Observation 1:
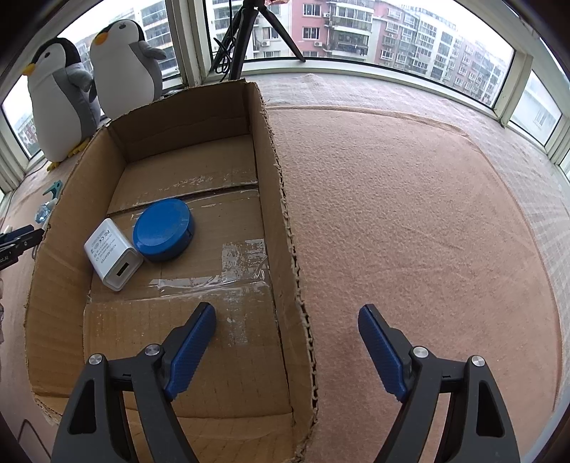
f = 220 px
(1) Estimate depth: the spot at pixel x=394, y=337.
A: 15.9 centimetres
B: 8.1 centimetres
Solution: B
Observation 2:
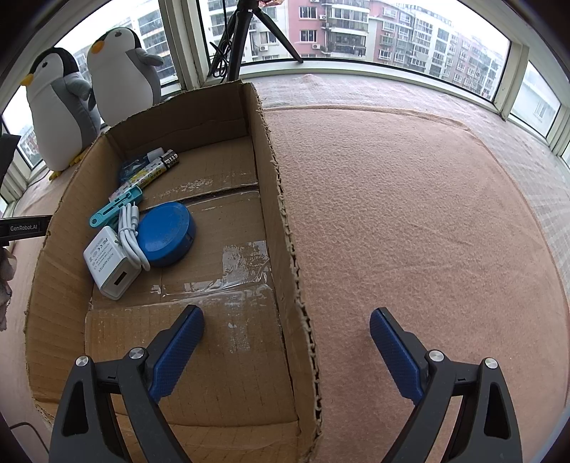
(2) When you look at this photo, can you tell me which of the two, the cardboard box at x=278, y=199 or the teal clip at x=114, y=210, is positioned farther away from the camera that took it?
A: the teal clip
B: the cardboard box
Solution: A
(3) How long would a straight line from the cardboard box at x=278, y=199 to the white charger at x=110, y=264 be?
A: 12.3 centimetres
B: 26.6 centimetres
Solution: A
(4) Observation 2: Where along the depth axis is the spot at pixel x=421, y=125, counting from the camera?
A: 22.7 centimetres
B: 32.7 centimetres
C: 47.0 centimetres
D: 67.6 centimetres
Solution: A
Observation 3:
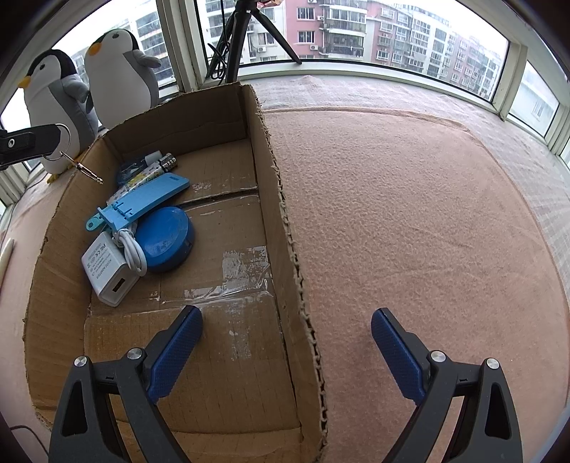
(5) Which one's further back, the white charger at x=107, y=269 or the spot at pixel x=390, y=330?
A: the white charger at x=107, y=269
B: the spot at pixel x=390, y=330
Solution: A
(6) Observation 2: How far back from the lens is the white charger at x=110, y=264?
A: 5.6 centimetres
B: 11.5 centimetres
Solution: B
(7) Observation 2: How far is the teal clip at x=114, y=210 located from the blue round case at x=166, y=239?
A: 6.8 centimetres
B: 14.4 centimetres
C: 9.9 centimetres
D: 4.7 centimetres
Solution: A
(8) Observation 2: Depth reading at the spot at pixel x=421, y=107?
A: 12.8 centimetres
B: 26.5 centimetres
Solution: B
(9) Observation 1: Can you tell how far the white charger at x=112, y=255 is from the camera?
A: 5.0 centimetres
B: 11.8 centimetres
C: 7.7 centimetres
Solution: B
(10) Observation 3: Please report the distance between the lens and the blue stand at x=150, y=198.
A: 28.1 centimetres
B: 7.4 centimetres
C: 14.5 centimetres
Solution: C
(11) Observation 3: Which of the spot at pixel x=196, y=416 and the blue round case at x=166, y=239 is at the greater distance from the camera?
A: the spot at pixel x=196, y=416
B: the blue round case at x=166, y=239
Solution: B
